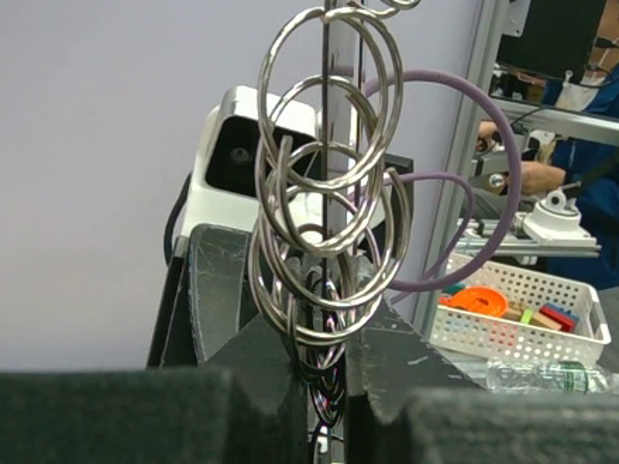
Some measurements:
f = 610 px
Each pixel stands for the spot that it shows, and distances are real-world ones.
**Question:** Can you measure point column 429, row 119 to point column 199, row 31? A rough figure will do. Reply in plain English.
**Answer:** A string stretched from point column 429, row 119 to point column 199, row 31 would measure 326 millimeters.

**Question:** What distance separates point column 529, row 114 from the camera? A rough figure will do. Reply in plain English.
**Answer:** The distance between the lens and point column 529, row 114 is 992 millimeters.

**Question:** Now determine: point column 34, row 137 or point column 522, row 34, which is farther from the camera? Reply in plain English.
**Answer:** Given point column 34, row 137 and point column 522, row 34, the farther one from the lens is point column 522, row 34.

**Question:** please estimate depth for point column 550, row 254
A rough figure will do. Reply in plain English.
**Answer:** Along the camera's viewing axis, point column 550, row 254 is 1380 millimeters out.

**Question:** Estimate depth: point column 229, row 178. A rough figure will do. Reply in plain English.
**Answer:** The camera is separated from point column 229, row 178 by 262 millimeters.

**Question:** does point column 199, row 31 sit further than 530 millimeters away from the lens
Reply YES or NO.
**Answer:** YES.

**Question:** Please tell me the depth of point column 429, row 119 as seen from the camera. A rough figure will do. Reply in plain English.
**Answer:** The depth at point column 429, row 119 is 826 millimeters.

